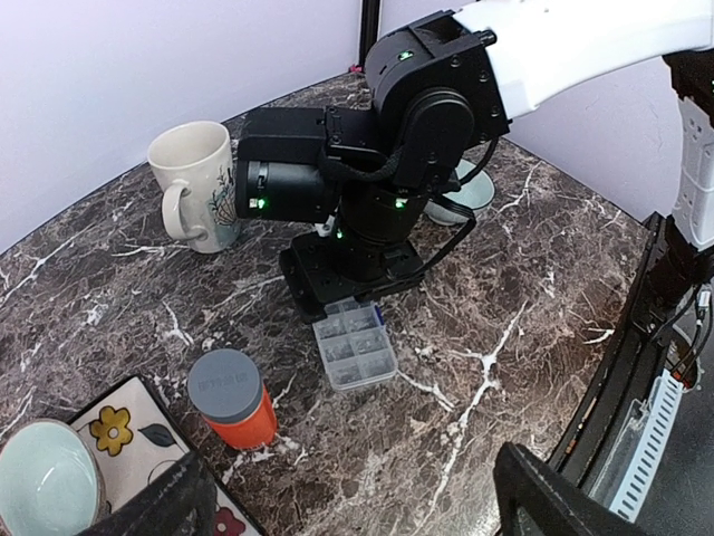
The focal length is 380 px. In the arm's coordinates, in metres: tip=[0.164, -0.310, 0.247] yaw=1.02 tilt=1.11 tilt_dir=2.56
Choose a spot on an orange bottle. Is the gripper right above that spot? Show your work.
Orange bottle: at (227, 390)
Spot straight below the gripper: (339, 517)
Error right in the image ≈ -0.077 m
Error up in the image ≈ 0.074 m
Image right, in the arm's axes = (cos(yaw), sin(yaw)) = (cos(1.02), sin(1.02)) = (0.523, 0.852)
Image up, in the arm's axes = (-sin(yaw), cos(yaw)) = (-0.852, 0.523)
Move = error right · image right + error up · image up = -0.077 · (0.523, 0.852) + 0.074 · (-0.852, 0.523) = (-0.103, -0.027) m
Goal = tip + move = (0.164, -0.310) + (-0.103, -0.027) = (0.061, -0.337) m
Distance to move = √((-0.103)² + (-0.027)²) = 0.106 m
Lined up (within 0.02 m)? 0.106 ≥ 0.02, so no
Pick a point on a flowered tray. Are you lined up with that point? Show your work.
Flowered tray: at (127, 429)
Spot straight below the gripper: (339, 517)
Error right in the image ≈ -0.201 m
Error up in the image ≈ 0.061 m
Image right, in the arm's axes = (cos(yaw), sin(yaw)) = (cos(1.02), sin(1.02)) = (0.523, 0.852)
Image up, in the arm's axes = (-sin(yaw), cos(yaw)) = (-0.852, 0.523)
Move = error right · image right + error up · image up = -0.201 · (0.523, 0.852) + 0.061 · (-0.852, 0.523) = (-0.157, -0.139) m
Goal = tip + move = (0.164, -0.310) + (-0.157, -0.139) = (0.007, -0.449) m
Distance to move = √((-0.157)² + (-0.139)²) = 0.210 m
Lined up (within 0.02 m)? 0.210 ≥ 0.02, so no
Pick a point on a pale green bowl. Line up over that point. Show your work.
Pale green bowl: at (50, 477)
Spot straight below the gripper: (339, 517)
Error right in the image ≈ -0.259 m
Error up in the image ≈ -0.008 m (measured parallel to the ground, though from here the point appears above the landing spot)
Image right, in the arm's axes = (cos(yaw), sin(yaw)) = (cos(1.02), sin(1.02)) = (0.523, 0.852)
Image up, in the arm's axes = (-sin(yaw), cos(yaw)) = (-0.852, 0.523)
Move = error right · image right + error up · image up = -0.259 · (0.523, 0.852) + (-0.008) · (-0.852, 0.523) = (-0.129, -0.225) m
Goal = tip + move = (0.164, -0.310) + (-0.129, -0.225) = (0.035, -0.535) m
Distance to move = √((-0.129)² + (-0.225)²) = 0.259 m
Lined up before the move (within 0.02 m)? 0.259 ≥ 0.02, so no
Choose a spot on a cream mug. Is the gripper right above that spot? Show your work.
Cream mug: at (204, 228)
Spot straight below the gripper: (339, 517)
Error right in the image ≈ -0.155 m
Error up in the image ≈ 0.283 m
Image right, in the arm's axes = (cos(yaw), sin(yaw)) = (cos(1.02), sin(1.02)) = (0.523, 0.852)
Image up, in the arm's axes = (-sin(yaw), cos(yaw)) = (-0.852, 0.523)
Move = error right · image right + error up · image up = -0.155 · (0.523, 0.852) + 0.283 · (-0.852, 0.523) = (-0.322, 0.016) m
Goal = tip + move = (0.164, -0.310) + (-0.322, 0.016) = (-0.158, -0.294) m
Distance to move = √((-0.322)² + 0.016²) = 0.322 m
Lined up (within 0.02 m)? 0.322 ≥ 0.02, so no
